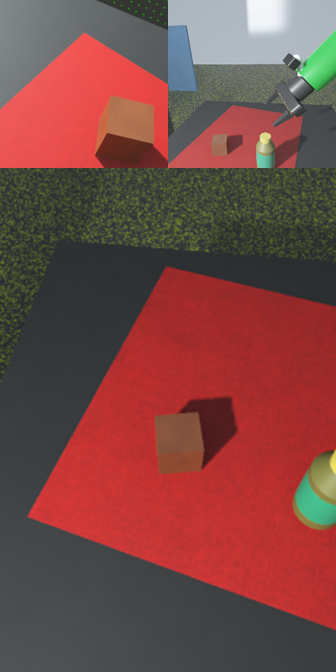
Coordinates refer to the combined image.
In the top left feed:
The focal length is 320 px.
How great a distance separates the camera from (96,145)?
35.1 centimetres

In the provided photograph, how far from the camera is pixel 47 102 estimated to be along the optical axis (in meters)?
0.377

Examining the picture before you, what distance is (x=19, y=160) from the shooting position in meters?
0.323

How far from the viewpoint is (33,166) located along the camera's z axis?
32.2 cm

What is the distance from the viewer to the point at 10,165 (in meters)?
0.318

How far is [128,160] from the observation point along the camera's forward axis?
1.136ft

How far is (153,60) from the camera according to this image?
47.0cm

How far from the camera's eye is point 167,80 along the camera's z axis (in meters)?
0.450
